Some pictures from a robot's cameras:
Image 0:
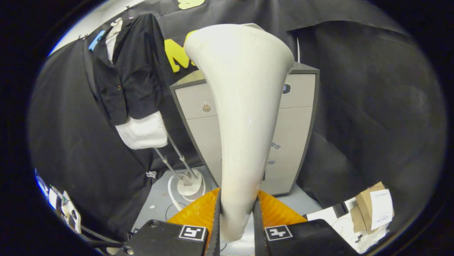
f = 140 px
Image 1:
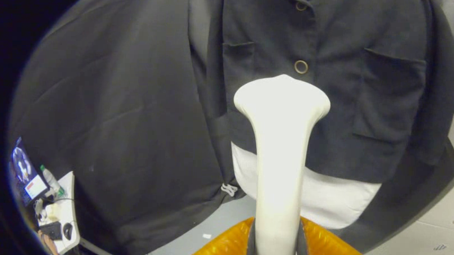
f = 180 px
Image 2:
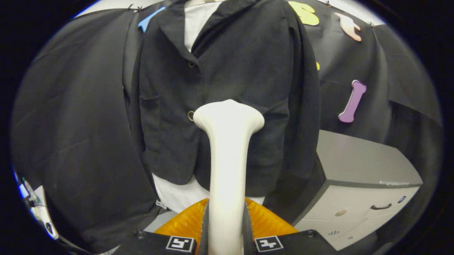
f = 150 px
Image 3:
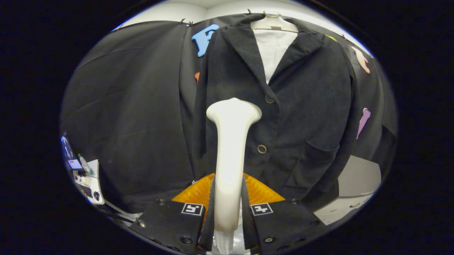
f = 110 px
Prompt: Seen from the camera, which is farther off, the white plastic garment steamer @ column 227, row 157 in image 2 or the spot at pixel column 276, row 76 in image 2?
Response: spot at pixel column 276, row 76 in image 2

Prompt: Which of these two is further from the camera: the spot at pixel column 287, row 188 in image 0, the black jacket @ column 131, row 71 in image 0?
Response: spot at pixel column 287, row 188 in image 0

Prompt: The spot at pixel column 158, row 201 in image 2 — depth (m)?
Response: 1.182

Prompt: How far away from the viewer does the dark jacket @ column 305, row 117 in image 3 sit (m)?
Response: 0.190

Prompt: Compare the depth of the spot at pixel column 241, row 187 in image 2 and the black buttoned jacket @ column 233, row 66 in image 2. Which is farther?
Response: black buttoned jacket @ column 233, row 66 in image 2

